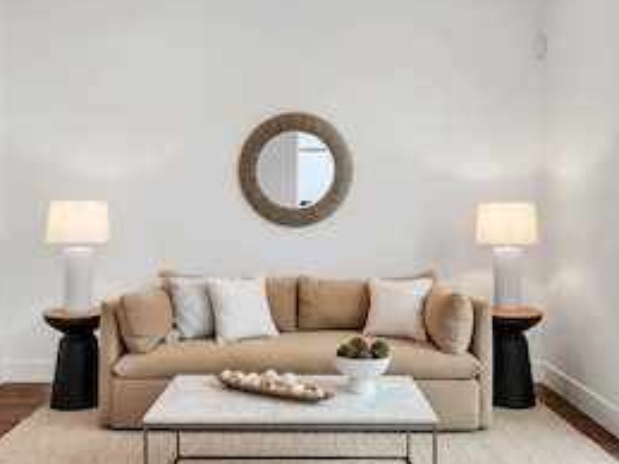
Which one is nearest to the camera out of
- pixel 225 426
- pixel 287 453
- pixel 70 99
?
pixel 225 426

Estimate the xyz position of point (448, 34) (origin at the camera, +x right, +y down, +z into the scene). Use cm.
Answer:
(97, -139, 518)

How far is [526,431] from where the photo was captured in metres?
4.16

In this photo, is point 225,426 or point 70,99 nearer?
point 225,426

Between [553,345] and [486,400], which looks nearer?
[486,400]

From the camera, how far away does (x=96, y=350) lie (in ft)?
15.2

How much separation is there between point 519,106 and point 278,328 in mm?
2294

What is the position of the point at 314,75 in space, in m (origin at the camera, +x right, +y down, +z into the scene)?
(0.03, -1.11, 5.17)

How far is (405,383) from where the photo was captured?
353 centimetres

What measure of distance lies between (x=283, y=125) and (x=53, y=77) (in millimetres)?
1651

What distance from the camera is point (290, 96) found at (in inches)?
204

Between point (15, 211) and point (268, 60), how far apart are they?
206cm

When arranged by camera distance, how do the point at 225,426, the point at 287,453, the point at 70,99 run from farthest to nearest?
the point at 70,99
the point at 287,453
the point at 225,426

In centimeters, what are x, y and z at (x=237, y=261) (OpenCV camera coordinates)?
(-50, 20, 519)

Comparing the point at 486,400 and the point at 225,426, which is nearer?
the point at 225,426

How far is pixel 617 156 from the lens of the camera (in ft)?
13.3

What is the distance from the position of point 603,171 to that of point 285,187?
206 centimetres

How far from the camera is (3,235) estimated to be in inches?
203

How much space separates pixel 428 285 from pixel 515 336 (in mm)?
607

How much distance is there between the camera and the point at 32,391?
497 centimetres

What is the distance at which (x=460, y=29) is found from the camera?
5.18 metres

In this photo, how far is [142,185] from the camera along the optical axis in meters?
5.17

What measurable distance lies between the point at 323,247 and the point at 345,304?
57cm
